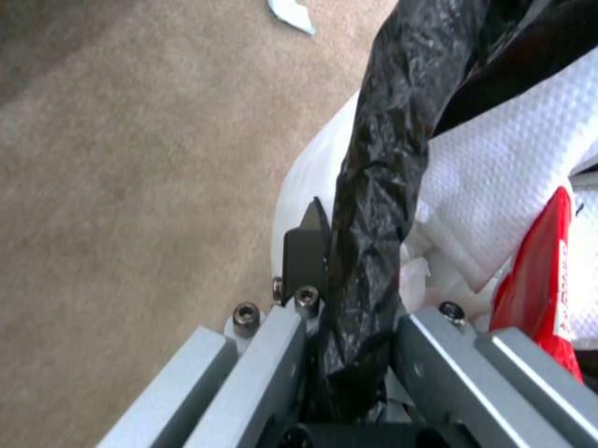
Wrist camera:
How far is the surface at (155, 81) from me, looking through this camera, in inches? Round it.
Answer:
About 21in.
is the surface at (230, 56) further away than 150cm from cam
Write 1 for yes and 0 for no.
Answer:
0
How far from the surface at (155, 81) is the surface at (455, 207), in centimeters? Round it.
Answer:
About 52cm.
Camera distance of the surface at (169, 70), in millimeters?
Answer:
About 546mm.
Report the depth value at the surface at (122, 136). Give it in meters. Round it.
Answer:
About 0.47m.
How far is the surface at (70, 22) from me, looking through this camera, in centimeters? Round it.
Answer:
About 50cm.
